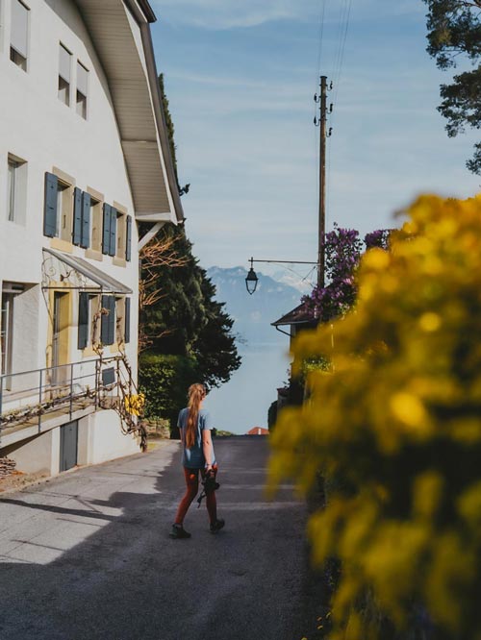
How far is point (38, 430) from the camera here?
13.7 metres

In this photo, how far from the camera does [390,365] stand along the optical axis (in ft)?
5.14

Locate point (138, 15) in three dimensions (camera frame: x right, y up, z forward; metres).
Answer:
(-2.49, 7.41, 18.41)

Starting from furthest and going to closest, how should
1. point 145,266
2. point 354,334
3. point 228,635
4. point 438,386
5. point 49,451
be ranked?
1. point 145,266
2. point 49,451
3. point 228,635
4. point 354,334
5. point 438,386

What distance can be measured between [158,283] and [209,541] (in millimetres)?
22295

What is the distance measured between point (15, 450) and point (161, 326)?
51.7 feet

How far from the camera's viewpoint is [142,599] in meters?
6.83

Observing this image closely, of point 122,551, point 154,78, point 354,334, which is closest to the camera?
point 354,334

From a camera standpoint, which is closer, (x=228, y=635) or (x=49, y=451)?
(x=228, y=635)

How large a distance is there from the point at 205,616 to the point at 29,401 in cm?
933

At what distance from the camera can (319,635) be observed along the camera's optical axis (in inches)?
230

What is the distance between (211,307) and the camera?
3459cm

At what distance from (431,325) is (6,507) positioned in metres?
10.0

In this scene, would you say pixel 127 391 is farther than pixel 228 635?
Yes

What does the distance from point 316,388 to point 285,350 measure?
378mm

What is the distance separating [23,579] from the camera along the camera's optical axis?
7184mm

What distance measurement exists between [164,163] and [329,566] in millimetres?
16354

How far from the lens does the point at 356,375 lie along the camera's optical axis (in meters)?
1.70

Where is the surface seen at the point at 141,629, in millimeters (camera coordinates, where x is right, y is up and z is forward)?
(-798, -2511, 6117)

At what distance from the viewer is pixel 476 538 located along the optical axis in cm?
136

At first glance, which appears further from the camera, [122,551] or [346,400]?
[122,551]

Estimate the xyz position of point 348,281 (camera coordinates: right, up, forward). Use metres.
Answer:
(1.56, 0.56, 10.88)

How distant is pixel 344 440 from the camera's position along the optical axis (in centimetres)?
164
